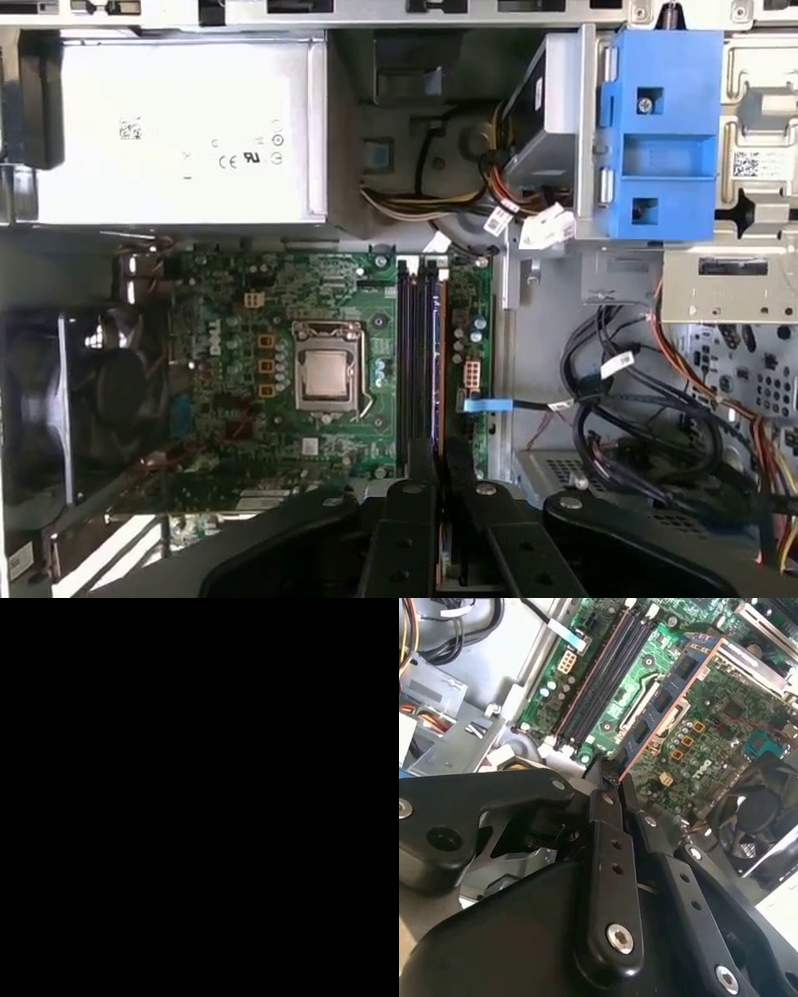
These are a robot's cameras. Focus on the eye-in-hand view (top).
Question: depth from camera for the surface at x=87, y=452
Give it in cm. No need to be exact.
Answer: 24 centimetres

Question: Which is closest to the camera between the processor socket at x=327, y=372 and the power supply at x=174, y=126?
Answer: the power supply

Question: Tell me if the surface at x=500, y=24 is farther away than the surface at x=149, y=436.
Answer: no

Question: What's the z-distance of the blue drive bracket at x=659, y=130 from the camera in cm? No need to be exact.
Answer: 19 centimetres

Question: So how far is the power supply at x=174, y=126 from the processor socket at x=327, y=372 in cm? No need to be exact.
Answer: 20 centimetres

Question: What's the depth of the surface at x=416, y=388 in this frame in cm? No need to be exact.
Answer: 35 centimetres

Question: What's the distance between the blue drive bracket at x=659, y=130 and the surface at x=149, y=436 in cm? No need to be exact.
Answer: 31 centimetres

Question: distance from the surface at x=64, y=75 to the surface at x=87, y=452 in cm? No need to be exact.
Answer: 17 centimetres

